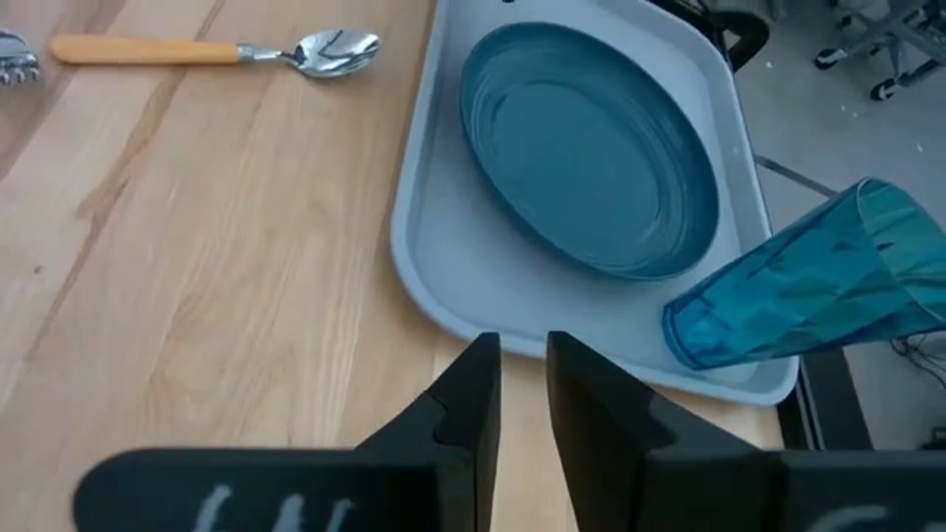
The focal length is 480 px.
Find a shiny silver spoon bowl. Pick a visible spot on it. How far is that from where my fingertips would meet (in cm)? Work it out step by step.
Where the fingertips would meet: at (520, 352), depth: about 10.9 cm
Shiny silver spoon bowl: at (333, 52), depth: about 32.6 cm
Ahead = object depth - fingertip depth = 32.6 - 10.9 = 21.7 cm
Right of the fingertips: about -10.6 cm
Down from the fingertips: about -16.7 cm
Total distance = sqrt(ahead^2 + right^2 + down^2) = sqrt(21.7^2 + (-10.6)^2 + (-16.7)^2) = 29.4 cm
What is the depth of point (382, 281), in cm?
28.8
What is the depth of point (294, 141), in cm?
30.2
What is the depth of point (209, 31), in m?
0.31
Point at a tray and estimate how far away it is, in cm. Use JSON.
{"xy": [488, 281], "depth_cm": 31.9}
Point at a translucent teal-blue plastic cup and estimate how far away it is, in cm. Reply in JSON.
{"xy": [838, 285], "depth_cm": 25.6}
